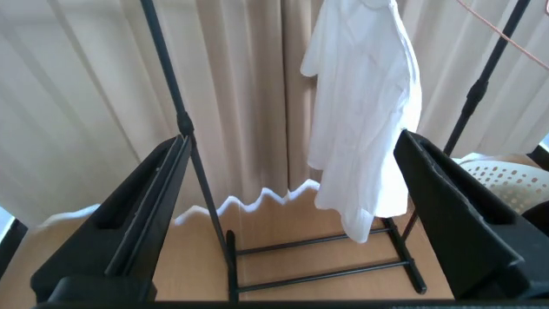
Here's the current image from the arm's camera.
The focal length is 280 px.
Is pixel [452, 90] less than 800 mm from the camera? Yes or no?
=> no
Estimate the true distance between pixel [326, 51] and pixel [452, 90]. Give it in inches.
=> That's roughly 33.4 in.
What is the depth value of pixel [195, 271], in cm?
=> Roughly 127.9 cm from the viewpoint.
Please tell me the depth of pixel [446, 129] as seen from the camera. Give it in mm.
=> The depth is 1402 mm.
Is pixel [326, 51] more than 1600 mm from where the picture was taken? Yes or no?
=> no
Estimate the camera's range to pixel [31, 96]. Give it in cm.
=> 98.1 cm or so.
